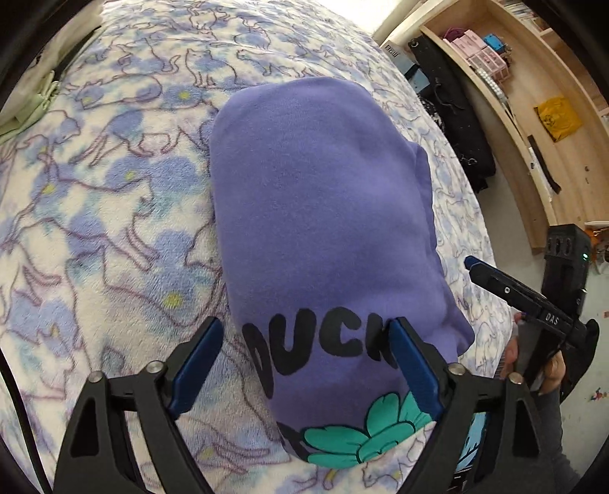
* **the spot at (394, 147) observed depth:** 0.176 m.
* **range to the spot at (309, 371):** 0.106 m.
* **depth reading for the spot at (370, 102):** 0.158 m.
